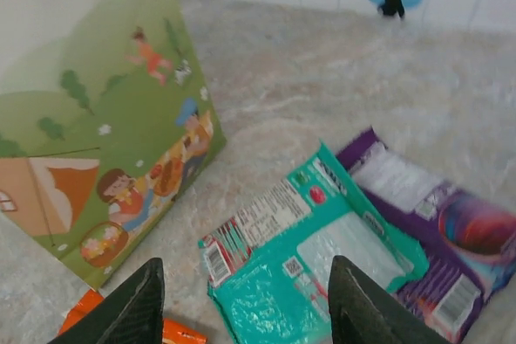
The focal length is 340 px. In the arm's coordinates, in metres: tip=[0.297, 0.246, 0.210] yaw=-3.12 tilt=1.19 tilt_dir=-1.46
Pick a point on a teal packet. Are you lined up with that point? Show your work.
Teal packet: at (267, 258)
Where the gripper would land if it went straight down: below the image
Gap right in the image ≈ -0.019 m
Gap up in the image ≈ 0.078 m
Image right, in the arm's axes = (cos(yaw), sin(yaw)) = (cos(-3.12), sin(-3.12)) = (-1.000, -0.022)
Image up, in the arm's axes = (-sin(yaw), cos(yaw)) = (0.022, -1.000)
Move = gap right × image right + gap up × image up = -0.019 × (-1.000, -0.022) + 0.078 × (0.022, -1.000) = (0.021, -0.078) m
Goal = tip + move = (0.297, 0.246) + (0.021, -0.078) = (0.318, 0.168) m
Length of the move = √(0.021² + (-0.078)²) = 0.081 m
Lined up (within 0.02 m)? 0.081 ≥ 0.02, so no
